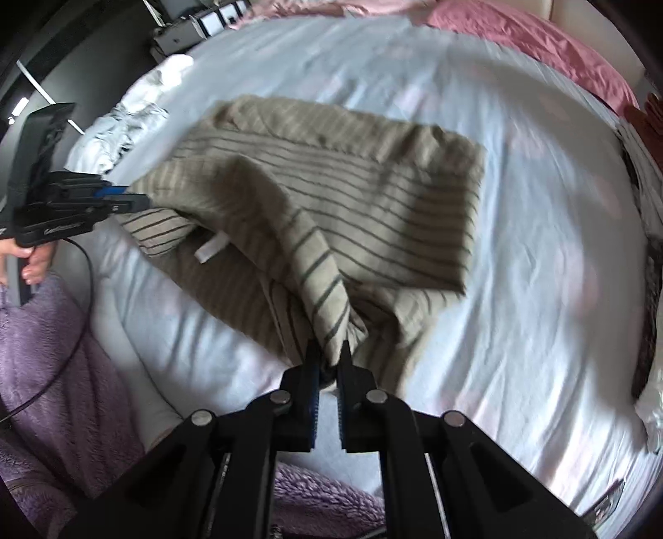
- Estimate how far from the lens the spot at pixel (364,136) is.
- 215 mm
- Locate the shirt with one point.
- (373,186)
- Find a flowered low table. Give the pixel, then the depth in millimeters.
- Flowered low table not found
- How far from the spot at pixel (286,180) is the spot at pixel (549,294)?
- 260 mm
